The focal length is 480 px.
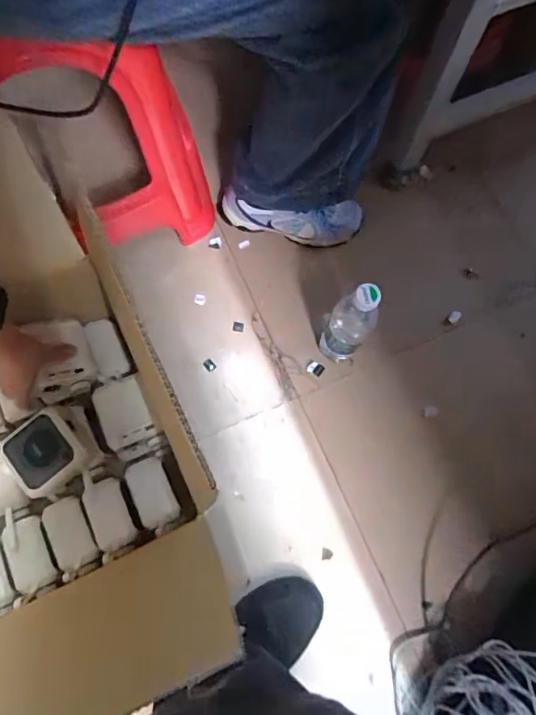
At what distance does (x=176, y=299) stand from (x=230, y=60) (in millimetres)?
447

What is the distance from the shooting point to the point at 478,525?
822mm

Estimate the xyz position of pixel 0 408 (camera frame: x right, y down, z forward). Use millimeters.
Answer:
(-381, 73, 678)

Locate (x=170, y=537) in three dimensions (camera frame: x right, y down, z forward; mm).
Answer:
(-115, 212, 557)

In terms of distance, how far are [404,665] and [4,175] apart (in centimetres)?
81.9

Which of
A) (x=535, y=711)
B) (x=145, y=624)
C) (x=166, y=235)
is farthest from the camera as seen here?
(x=166, y=235)

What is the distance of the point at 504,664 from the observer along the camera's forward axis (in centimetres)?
62.8

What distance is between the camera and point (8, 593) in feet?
2.01

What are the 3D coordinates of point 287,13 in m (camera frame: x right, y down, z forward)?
(0.017, -0.297, 0.419)

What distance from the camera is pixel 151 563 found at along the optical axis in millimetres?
545

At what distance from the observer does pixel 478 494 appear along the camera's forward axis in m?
0.84

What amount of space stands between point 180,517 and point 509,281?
711 mm

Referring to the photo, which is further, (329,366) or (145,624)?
(329,366)

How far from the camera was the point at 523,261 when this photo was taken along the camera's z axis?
89.4 centimetres

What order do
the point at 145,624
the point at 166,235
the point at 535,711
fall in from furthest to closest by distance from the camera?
the point at 166,235 > the point at 535,711 > the point at 145,624

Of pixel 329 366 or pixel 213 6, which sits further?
pixel 329 366

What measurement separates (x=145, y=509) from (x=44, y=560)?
143mm

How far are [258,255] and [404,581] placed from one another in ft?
1.95

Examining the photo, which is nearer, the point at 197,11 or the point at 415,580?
the point at 197,11

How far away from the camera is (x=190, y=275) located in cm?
84.8

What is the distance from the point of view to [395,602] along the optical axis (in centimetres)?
71.4

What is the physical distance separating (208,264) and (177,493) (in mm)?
408

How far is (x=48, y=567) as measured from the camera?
0.62 metres
